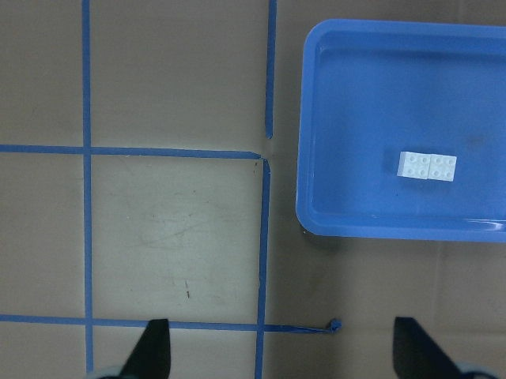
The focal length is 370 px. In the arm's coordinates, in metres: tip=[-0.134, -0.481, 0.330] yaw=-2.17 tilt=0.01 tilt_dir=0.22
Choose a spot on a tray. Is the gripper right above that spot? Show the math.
Tray: pixel (316, 222)
Where the gripper would land: (267, 209)
Offset right in the image ≈ 0.062 m
Offset up in the image ≈ -0.013 m
Image right, in the arm's axes = (cos(yaw), sin(yaw)) = (cos(-2.17), sin(-2.17)) = (-0.564, -0.826)
Image up, in the arm's axes = (-sin(yaw), cos(yaw)) = (0.826, -0.564)
Move = offset right * image right + offset up * image up = 0.062 * (-0.564, -0.826) + (-0.013) * (0.826, -0.564) = (-0.046, -0.044) m
New position = tip + move = (-0.134, -0.481) + (-0.046, -0.044) = (-0.180, -0.525) m
Distance to move = sqrt((-0.046)^2 + (-0.044)^2) = 0.064 m
Lined up (within 0.02 m)? 0.064 >= 0.02, so no
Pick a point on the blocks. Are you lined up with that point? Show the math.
Blocks: pixel (427, 166)
Where the gripper would land: (267, 209)
Offset right in the image ≈ 0.204 m
Offset up in the image ≈ 0.057 m
Image right, in the arm's axes = (cos(yaw), sin(yaw)) = (cos(-2.17), sin(-2.17)) = (-0.564, -0.826)
Image up, in the arm's axes = (-sin(yaw), cos(yaw)) = (0.826, -0.564)
Move = offset right * image right + offset up * image up = 0.204 * (-0.564, -0.826) + 0.057 * (0.826, -0.564) = (-0.068, -0.201) m
New position = tip + move = (-0.134, -0.481) + (-0.068, -0.201) = (-0.202, -0.682) m
Distance to move = sqrt((-0.068)^2 + (-0.201)^2) = 0.212 m
Lined up (within 0.02 m)? 0.212 >= 0.02, so no
